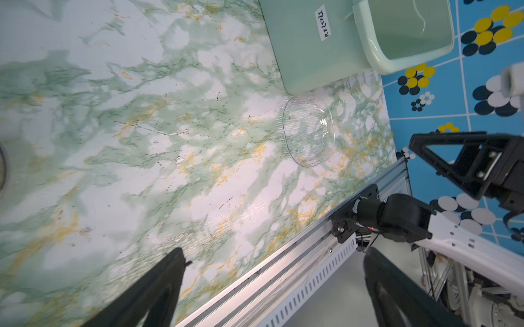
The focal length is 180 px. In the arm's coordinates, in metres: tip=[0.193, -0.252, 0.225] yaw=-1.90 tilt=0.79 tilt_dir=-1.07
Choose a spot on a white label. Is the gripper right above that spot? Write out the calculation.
White label: pixel (322, 25)
Going straight down, the gripper lands at: (189, 200)
Gap right in the picture ≈ 0.140 m
Gap up in the picture ≈ 0.231 m
Picture right, in the arm's axes = (cos(yaw), sin(yaw)) = (cos(-1.90), sin(-1.90)) = (-0.323, -0.946)
Picture up, in the arm's axes = (-sin(yaw), cos(yaw)) = (0.946, -0.323)
Move = gap right × picture right + gap up × picture up = 0.140 × (-0.323, -0.946) + 0.231 × (0.946, -0.323) = (0.173, -0.207) m
Target = tip + move = (0.193, -0.252) + (0.173, -0.207) = (0.366, -0.459) m
Length of the move = √(0.173² + (-0.207)²) = 0.270 m
Lined up (within 0.02 m)? 0.270 ≥ 0.02, so no
